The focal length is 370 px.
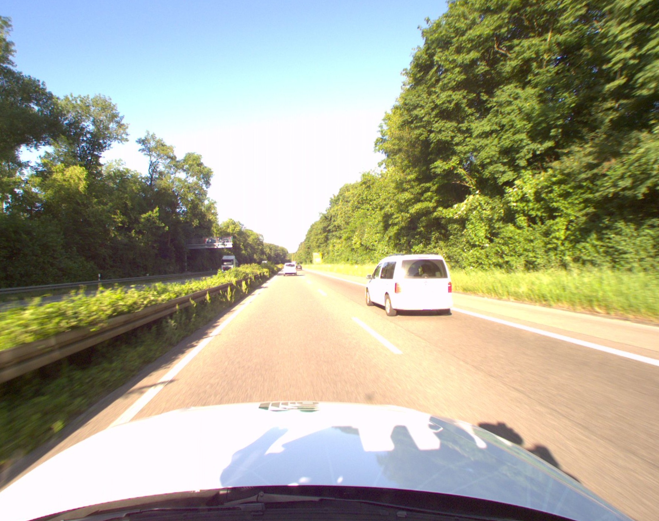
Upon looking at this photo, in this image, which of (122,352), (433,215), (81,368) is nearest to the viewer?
(81,368)

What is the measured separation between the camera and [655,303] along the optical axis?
9.70m

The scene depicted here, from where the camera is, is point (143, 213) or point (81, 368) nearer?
point (81, 368)

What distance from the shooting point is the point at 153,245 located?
185 feet

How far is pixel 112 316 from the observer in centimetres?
516

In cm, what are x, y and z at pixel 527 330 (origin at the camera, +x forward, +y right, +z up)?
(854, 420, -151)

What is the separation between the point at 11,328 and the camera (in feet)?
11.4

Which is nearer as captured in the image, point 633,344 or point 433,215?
point 633,344

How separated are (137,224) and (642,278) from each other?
49963 millimetres

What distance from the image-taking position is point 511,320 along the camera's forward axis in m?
9.97

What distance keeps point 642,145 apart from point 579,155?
4.04 metres

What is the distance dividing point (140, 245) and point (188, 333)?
40.6m

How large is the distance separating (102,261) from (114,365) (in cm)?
3575

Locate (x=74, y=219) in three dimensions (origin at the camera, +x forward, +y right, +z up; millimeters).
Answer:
(33582, -25536, 4043)

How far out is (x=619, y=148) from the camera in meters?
14.8

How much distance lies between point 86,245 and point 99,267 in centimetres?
291

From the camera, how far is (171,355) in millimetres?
5883

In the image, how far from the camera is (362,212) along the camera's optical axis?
206 ft

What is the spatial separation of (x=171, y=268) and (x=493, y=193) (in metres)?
49.7

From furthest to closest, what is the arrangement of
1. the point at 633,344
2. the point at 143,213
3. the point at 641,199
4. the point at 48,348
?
the point at 143,213, the point at 641,199, the point at 633,344, the point at 48,348

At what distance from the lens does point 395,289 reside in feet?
33.7

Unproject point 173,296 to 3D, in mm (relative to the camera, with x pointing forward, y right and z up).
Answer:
(8501, -3834, -865)
